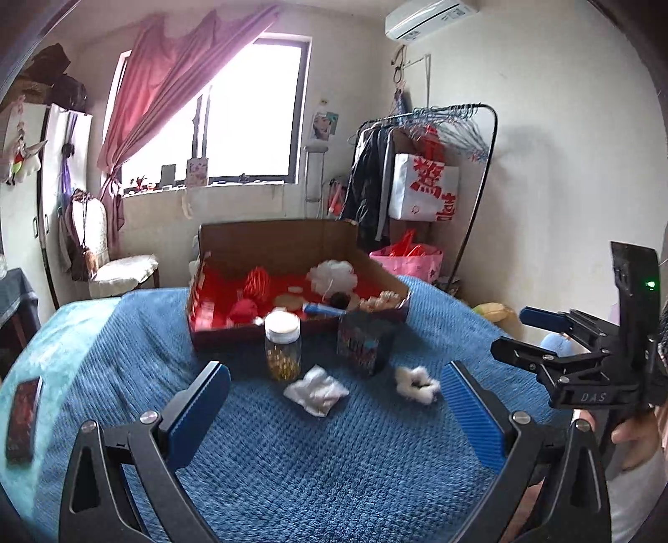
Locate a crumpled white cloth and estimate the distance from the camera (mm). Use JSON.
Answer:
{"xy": [316, 391], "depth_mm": 283}

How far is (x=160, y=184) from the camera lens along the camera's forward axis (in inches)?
63.11

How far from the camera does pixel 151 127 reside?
50.71 inches

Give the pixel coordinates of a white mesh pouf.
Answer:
(332, 275)

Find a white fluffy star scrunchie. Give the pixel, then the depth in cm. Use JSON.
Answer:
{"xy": [415, 380], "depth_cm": 31.0}

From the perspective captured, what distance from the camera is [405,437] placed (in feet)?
0.773

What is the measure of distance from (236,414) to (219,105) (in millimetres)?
2247

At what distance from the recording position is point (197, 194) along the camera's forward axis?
1.671 meters

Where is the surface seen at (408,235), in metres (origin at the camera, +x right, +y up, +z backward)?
(0.349, 0.261, -1.164)

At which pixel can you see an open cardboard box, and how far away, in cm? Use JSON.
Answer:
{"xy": [274, 247], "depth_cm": 57.3}

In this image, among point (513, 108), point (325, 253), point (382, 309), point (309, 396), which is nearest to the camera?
point (309, 396)

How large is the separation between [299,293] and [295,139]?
181.7 centimetres

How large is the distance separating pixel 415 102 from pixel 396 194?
2.864ft

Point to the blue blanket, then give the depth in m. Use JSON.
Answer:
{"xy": [334, 458], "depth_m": 0.209}

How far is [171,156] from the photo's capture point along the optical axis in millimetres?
1561

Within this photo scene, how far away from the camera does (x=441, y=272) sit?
1338 mm

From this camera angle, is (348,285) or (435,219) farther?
(435,219)

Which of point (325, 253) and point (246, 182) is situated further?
point (246, 182)

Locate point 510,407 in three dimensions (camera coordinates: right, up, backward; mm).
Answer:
(237, -158, -260)

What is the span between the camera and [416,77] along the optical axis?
1243 millimetres

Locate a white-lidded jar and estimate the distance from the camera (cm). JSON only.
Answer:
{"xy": [283, 346], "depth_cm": 28.3}

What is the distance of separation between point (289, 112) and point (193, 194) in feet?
3.399

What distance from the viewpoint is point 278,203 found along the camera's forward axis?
191.3 centimetres
